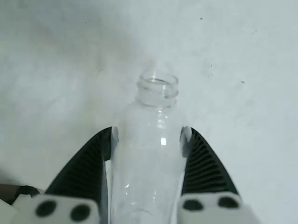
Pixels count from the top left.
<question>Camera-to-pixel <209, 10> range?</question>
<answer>About 16.0 cm.</answer>
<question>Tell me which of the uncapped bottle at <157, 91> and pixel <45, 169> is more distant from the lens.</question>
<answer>Pixel <45, 169>.</answer>
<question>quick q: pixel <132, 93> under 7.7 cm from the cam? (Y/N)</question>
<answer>N.</answer>
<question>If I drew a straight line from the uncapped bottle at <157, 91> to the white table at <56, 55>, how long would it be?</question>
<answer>About 8.4 cm.</answer>
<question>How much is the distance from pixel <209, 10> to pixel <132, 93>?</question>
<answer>About 8.8 cm.</answer>
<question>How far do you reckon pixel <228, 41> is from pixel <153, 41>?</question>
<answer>About 6.1 cm.</answer>
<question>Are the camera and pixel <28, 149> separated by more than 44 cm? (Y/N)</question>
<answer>N.</answer>
